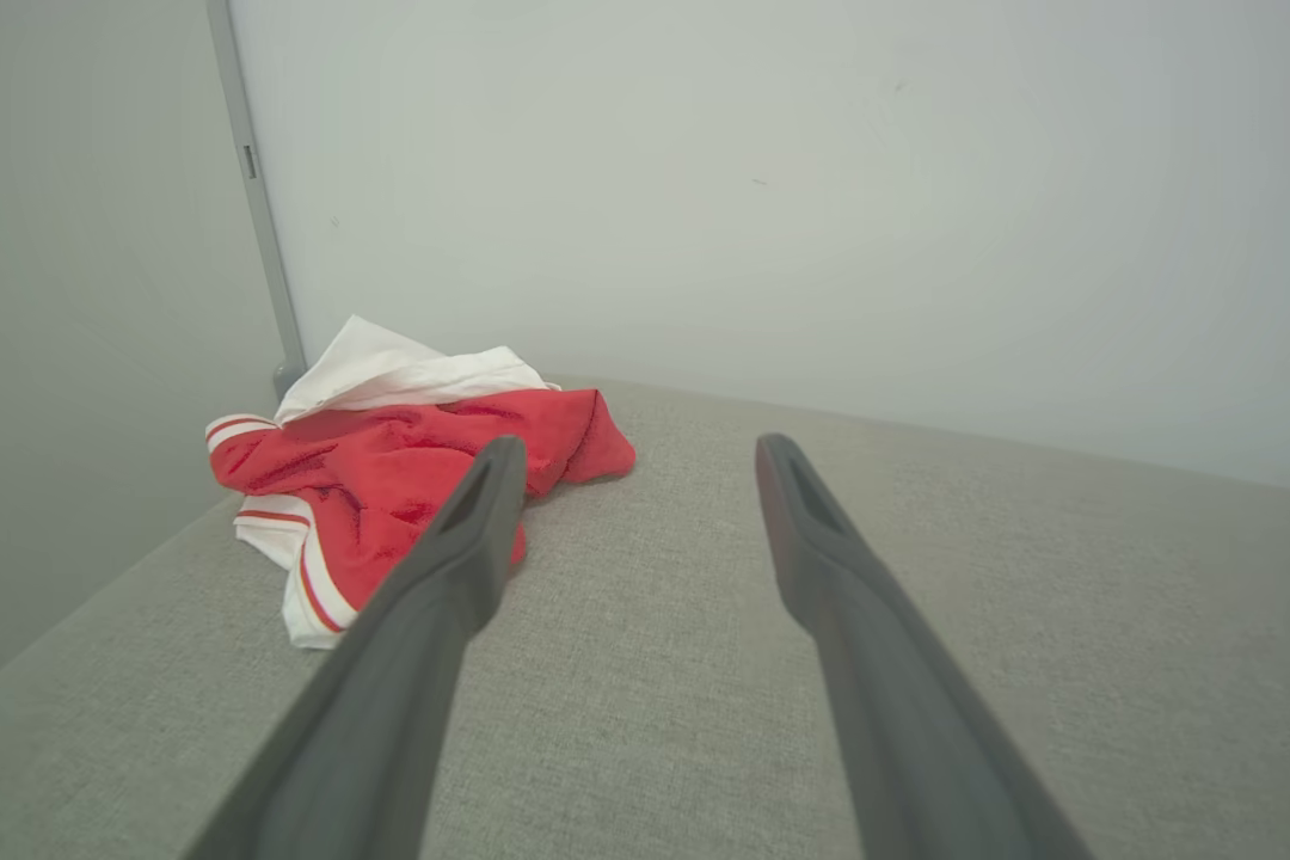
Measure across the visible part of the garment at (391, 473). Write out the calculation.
Actual size ~ 18.3 cm
Edge pixels: (252, 544), (556, 390)
Size in the image = sqrt((556 - 252)**2 + (544 - 390)**2) = 341 px
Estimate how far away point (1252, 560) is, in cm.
32.2
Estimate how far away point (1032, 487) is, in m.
0.382
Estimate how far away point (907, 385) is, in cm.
62.2
